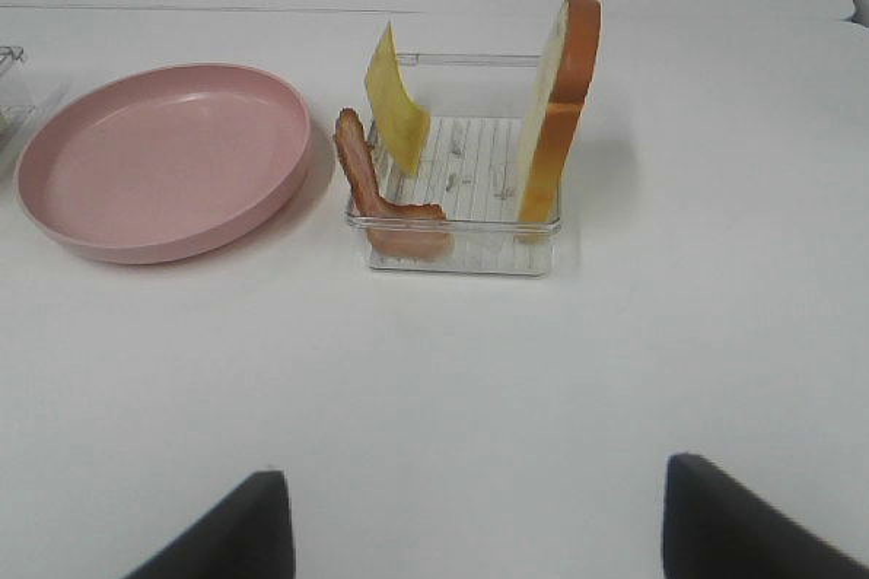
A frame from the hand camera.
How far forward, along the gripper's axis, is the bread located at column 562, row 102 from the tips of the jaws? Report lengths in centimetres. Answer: Roughly 32.5 centimetres.
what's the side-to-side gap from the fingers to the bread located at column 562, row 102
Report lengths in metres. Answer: 0.060 metres right or so.
